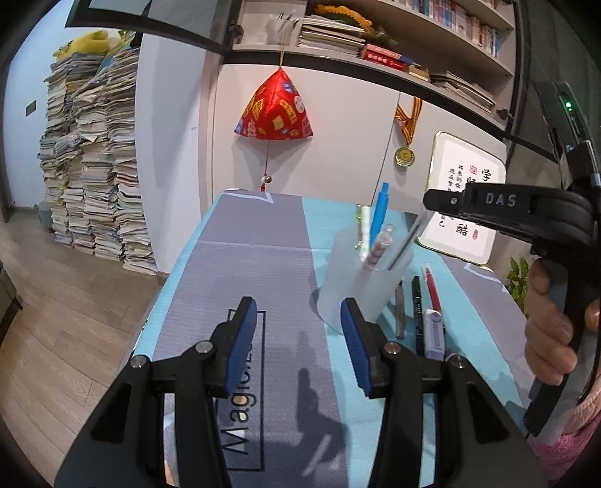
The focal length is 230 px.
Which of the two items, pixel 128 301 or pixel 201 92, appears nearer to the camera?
pixel 201 92

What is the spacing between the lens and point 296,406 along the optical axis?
0.508 ft

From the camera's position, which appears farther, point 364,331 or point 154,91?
point 154,91

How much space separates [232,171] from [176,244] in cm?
33.4

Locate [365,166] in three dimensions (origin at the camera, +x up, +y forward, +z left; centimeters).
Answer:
(23.7, 65.2, -19.1)

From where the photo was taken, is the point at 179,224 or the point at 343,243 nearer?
the point at 343,243

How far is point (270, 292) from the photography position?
0.847ft

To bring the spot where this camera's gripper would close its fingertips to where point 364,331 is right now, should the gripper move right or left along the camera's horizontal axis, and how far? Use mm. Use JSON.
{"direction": "right", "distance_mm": 26}

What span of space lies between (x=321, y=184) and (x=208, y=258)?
0.48m

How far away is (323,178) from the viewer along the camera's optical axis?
0.68 m

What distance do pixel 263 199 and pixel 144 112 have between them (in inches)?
18.89

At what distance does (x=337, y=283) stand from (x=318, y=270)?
0.10 meters

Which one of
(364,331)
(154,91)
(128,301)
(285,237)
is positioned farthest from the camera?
(128,301)

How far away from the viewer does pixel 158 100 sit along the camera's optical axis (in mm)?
453

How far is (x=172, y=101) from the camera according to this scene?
1.512 ft

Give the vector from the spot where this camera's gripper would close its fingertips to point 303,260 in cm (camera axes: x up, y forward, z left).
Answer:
(1.3, 18.6, -0.2)

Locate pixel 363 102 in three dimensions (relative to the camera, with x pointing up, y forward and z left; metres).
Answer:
(0.399, 0.538, -0.171)

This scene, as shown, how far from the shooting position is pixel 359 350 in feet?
0.27

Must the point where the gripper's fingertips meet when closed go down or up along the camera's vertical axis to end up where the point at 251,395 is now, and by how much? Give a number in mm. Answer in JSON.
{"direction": "down", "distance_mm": 88}

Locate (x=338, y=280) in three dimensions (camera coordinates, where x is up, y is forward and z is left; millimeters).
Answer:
(-31, 201, -32)

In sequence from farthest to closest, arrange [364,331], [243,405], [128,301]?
[128,301] → [243,405] → [364,331]

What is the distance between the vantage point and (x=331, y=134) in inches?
23.48

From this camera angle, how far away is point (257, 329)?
21.5 cm

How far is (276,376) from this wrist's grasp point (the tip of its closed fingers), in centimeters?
9.5

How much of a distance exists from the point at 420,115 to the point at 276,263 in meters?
0.62

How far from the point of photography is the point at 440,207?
158 mm

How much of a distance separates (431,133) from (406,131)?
102mm
